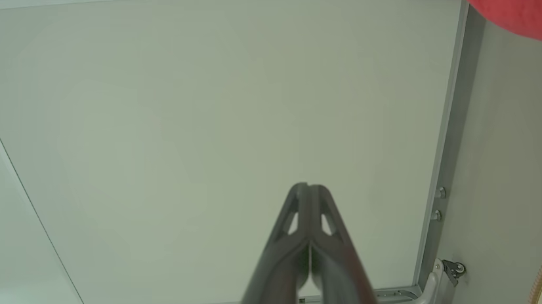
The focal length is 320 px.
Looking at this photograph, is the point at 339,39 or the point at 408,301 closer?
the point at 339,39

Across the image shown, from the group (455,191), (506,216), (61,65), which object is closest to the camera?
(506,216)

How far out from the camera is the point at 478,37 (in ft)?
2.530

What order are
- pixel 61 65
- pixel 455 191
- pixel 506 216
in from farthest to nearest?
pixel 455 191, pixel 61 65, pixel 506 216

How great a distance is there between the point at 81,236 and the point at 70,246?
0.054 metres

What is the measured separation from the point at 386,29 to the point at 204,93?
470 mm

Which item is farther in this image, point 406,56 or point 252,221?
point 252,221

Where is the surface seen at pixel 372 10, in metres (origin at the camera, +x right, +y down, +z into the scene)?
(0.234, -0.327, 0.740)

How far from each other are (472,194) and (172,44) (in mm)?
870

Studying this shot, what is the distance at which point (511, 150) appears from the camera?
67.9 cm

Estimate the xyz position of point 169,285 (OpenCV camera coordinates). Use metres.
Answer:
(-0.342, 0.453, 1.096)

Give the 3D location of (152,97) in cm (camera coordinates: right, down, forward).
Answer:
(-29.5, -13.6, 83.8)

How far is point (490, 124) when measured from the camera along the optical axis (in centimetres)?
75.1

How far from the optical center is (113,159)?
2.968 feet

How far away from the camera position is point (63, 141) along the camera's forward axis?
88.5 cm

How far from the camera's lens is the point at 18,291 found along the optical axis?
1.102 meters

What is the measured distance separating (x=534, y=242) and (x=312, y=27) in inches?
26.76

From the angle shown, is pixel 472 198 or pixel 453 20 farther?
pixel 472 198

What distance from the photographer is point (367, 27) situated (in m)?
0.756

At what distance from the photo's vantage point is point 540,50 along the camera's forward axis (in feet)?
1.900

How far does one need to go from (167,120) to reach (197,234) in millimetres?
372

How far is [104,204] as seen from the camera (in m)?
0.960

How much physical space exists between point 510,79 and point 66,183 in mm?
1155
